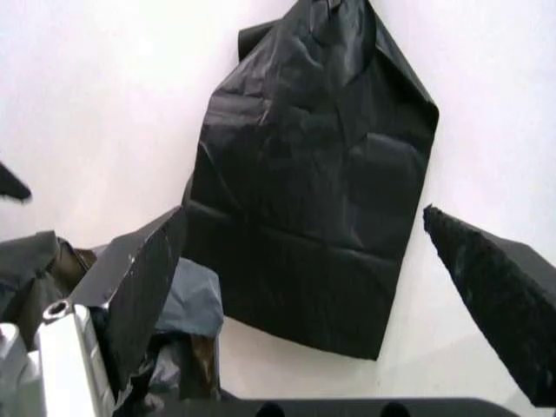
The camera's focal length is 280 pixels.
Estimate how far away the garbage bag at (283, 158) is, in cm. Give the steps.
Physical size ~ 29.8 cm
Edges: (199, 137), (420, 194)
Size in pixels = sqrt((420 - 199)**2 + (194 - 137)**2) = 228 px
Depth = focal length * physical size / size in pixels = 280 * 29.8 / 228 = 36.6 cm
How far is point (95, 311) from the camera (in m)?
0.069
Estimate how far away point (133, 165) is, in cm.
48.5
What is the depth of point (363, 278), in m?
0.370
